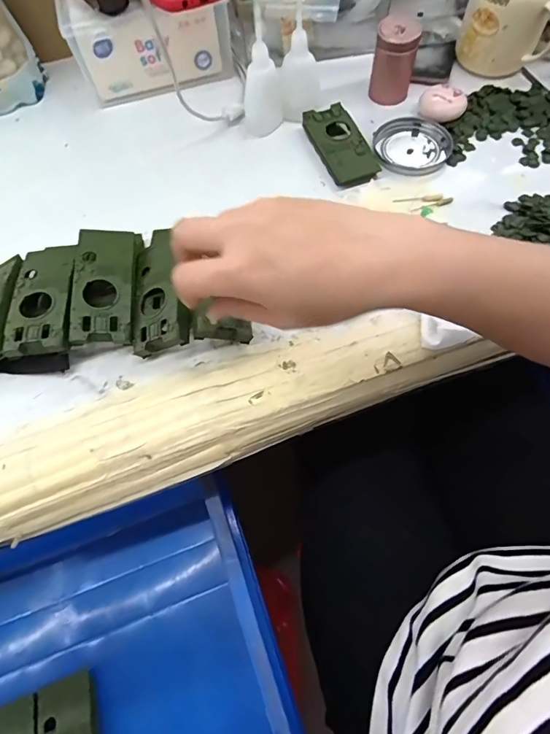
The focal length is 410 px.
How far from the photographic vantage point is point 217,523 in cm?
36.7

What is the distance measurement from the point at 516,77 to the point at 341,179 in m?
0.272

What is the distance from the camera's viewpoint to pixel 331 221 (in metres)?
0.207

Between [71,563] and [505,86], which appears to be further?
[505,86]

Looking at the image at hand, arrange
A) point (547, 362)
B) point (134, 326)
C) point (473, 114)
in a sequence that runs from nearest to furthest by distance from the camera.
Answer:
point (547, 362)
point (134, 326)
point (473, 114)

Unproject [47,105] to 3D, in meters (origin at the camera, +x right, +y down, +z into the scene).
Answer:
(-0.279, -0.320, 0.507)

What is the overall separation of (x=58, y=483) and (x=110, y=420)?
0.056 meters

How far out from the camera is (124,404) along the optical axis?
1.065 ft

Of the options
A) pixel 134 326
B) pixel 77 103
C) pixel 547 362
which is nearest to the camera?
pixel 547 362

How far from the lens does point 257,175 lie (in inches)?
18.13

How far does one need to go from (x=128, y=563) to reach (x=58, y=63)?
1.997 ft

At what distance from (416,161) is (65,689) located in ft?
1.984

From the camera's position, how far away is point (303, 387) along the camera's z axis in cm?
32.7

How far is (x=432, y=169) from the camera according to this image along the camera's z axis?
1.397ft

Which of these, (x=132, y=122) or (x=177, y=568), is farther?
(x=132, y=122)

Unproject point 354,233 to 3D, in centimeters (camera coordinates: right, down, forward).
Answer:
(3.9, -6.6, 20.5)

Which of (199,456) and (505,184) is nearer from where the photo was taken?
(199,456)

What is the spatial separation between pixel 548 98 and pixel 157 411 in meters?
0.541

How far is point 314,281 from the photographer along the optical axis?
20.8cm

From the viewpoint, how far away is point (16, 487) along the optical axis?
0.982 ft

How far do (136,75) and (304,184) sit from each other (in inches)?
9.85

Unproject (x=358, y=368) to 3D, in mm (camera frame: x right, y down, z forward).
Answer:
(67, 1, 333)

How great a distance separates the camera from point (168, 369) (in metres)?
0.341
